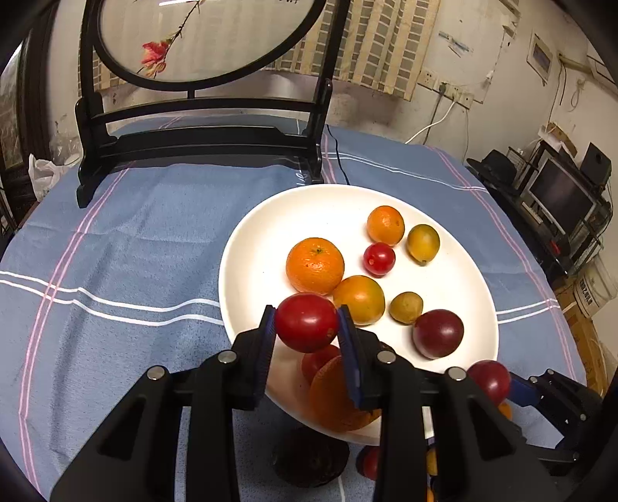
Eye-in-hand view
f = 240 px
> How far should the jaws open to grab the red tomato at pixel (306, 323)?
29 millimetres
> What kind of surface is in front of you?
It's a table covered with a blue cloth.
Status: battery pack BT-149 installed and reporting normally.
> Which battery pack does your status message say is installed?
The status message says battery pack BT-149 is installed.
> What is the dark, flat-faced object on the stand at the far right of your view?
A computer monitor
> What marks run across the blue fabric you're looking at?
White and pink stripes
